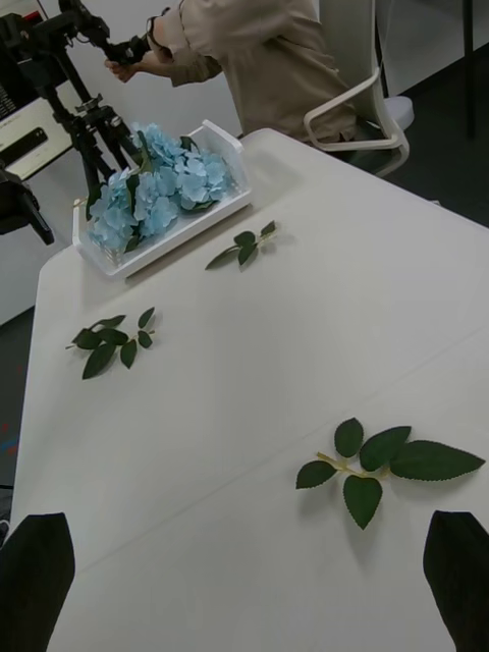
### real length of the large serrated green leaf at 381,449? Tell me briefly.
Around 56 millimeters long.

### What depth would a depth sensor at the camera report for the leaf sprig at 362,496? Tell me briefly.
It's roughly 333 millimeters from the lens.

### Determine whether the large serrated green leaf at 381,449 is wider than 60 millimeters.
no

